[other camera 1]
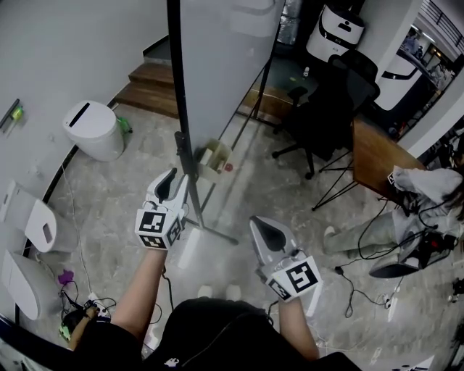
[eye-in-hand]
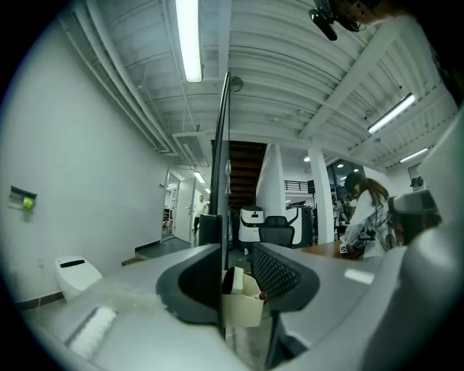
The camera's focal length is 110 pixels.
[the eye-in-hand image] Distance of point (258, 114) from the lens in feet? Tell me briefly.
Point (258, 114) lies at roughly 5.5 feet from the camera.
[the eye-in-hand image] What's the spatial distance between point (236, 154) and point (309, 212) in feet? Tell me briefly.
Taking depth into account, point (236, 154) and point (309, 212) are 6.8 feet apart.
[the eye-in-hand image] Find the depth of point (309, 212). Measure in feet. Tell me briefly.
Point (309, 212) appears at a camera distance of 6.7 feet.
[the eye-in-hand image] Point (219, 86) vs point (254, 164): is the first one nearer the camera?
Yes.
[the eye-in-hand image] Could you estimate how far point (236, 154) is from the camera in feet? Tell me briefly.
Measured from the camera, point (236, 154) is 8.2 feet away.
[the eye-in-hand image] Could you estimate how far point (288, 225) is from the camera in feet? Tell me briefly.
The range from the camera to point (288, 225) is 4.5 feet.
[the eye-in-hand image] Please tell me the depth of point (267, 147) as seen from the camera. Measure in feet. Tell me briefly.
From the lens, point (267, 147) is about 7.7 feet away.
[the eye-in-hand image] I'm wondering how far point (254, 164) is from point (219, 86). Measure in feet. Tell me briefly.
The vector from point (219, 86) to point (254, 164) has a length of 6.2 feet.
